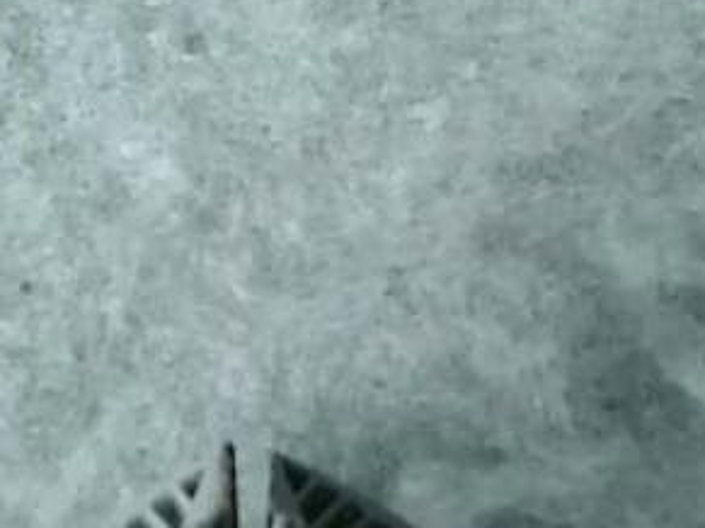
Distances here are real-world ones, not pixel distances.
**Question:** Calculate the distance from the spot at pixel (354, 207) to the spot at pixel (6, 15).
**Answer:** About 6.5 centimetres.

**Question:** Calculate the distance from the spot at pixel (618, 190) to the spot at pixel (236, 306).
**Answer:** About 6.3 centimetres.

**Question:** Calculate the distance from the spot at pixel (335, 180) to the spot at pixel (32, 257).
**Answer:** About 4.8 centimetres.

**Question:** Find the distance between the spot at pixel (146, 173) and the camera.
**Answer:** About 17.2 centimetres.

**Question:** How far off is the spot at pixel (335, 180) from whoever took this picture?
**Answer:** About 17.2 centimetres.

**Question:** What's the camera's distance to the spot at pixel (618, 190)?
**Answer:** About 17.3 centimetres.

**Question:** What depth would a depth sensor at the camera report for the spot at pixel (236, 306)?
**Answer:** About 16.4 centimetres.

